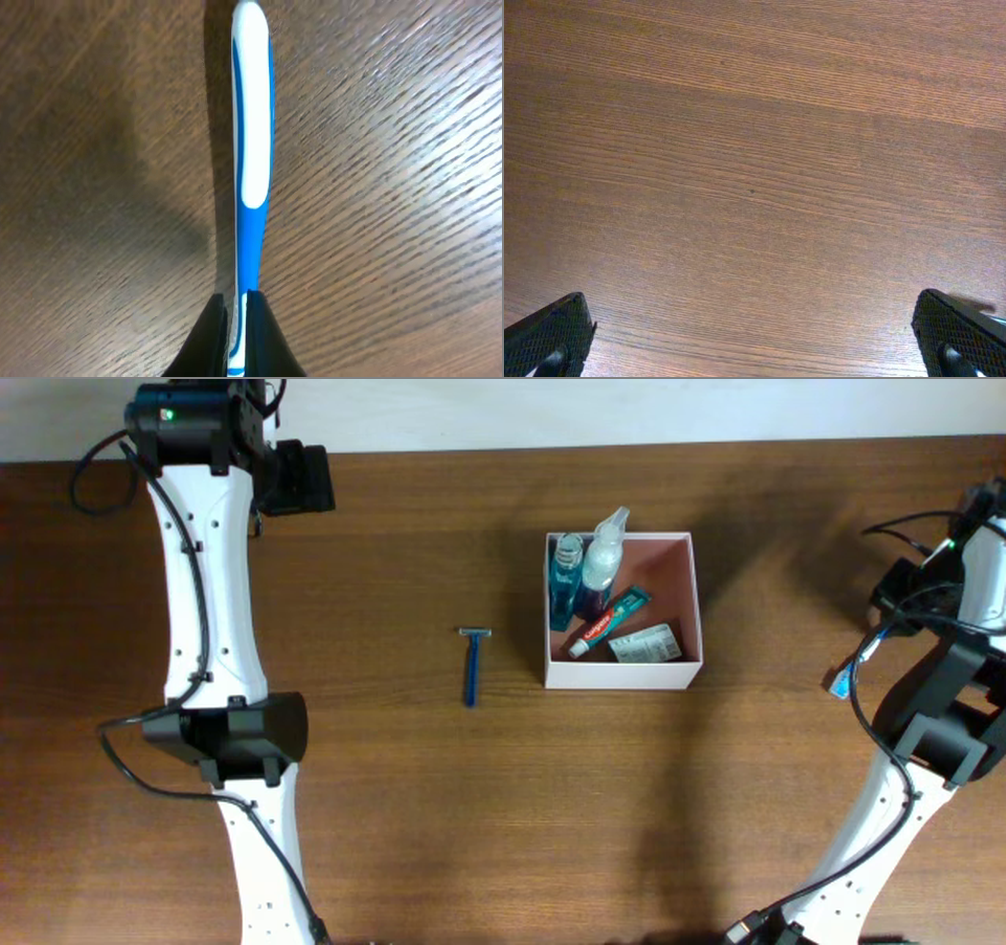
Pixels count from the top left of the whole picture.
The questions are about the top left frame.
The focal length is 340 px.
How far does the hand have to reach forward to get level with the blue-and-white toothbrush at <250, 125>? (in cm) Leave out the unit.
1.4
